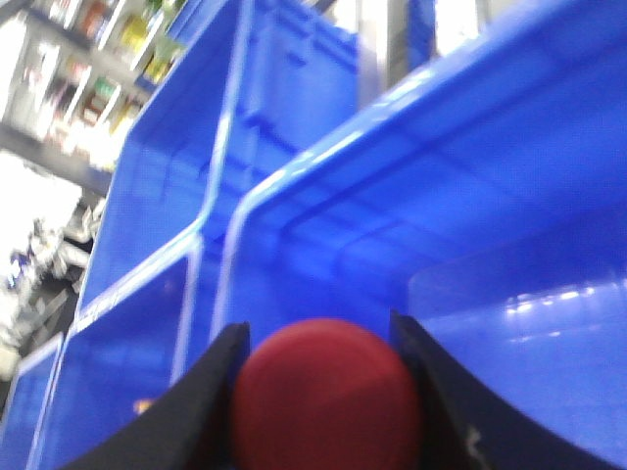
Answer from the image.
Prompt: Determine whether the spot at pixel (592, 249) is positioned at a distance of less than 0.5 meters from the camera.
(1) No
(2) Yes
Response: 2

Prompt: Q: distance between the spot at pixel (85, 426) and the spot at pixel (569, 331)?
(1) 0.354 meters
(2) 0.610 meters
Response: 2

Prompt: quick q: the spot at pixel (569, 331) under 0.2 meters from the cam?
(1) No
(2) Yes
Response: 1

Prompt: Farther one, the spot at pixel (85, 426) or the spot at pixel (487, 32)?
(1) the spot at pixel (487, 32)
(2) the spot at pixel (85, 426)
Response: 2

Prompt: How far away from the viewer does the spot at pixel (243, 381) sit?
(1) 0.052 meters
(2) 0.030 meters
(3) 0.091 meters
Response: 3

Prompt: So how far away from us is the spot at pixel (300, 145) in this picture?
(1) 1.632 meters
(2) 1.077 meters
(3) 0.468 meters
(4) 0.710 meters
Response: 3

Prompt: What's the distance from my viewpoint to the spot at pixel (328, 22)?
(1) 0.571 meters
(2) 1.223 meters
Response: 1

